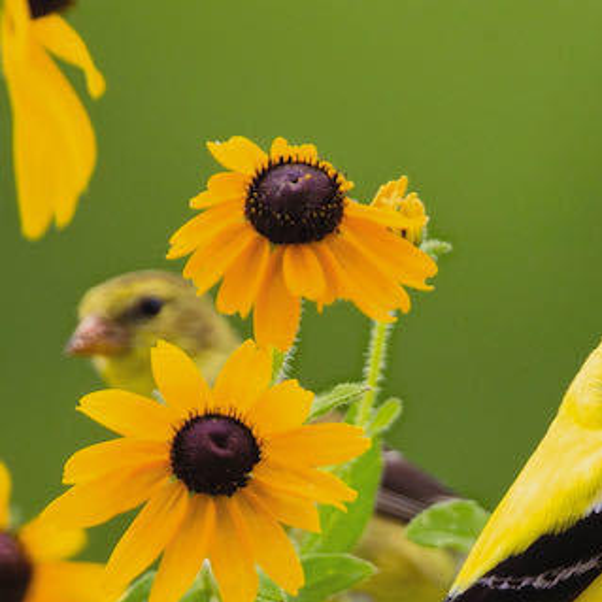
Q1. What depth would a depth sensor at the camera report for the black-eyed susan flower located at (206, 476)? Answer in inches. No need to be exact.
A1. 15

